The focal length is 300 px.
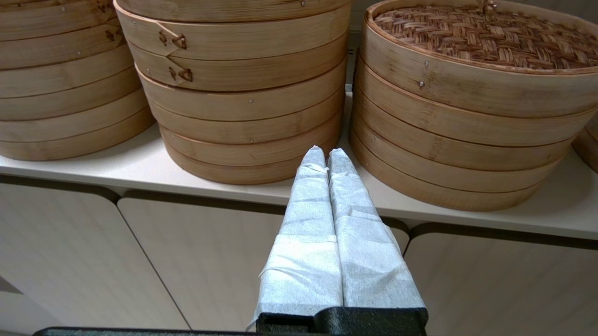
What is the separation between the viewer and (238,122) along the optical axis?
12.92 inches

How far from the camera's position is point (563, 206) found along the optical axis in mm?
365

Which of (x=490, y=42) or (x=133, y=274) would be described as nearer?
(x=490, y=42)

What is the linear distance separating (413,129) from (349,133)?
12.5 cm

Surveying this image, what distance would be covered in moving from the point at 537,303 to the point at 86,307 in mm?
1070

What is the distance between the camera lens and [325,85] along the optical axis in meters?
0.35

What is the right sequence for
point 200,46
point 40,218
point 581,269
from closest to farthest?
point 200,46, point 581,269, point 40,218

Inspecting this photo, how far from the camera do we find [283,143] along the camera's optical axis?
0.36 metres

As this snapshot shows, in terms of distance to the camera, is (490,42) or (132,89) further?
(132,89)

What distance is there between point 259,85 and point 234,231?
0.774ft

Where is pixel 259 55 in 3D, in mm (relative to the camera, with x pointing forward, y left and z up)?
(284, 38, 109)

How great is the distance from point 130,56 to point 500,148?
47.8 cm

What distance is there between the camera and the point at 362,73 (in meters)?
0.36

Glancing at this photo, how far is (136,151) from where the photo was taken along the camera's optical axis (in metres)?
0.45

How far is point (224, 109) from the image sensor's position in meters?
0.32

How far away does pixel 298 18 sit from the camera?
0.904 ft

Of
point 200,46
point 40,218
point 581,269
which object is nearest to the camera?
point 200,46

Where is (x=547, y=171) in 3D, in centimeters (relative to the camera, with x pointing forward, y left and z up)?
(34.8, -28.8, 0.1)

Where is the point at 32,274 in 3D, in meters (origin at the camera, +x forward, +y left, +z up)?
(0.738, 0.655, -0.251)

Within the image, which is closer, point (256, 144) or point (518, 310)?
point (256, 144)

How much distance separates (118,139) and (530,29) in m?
0.56

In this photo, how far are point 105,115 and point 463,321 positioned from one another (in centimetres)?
67.7

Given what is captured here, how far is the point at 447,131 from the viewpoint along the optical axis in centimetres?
30.6
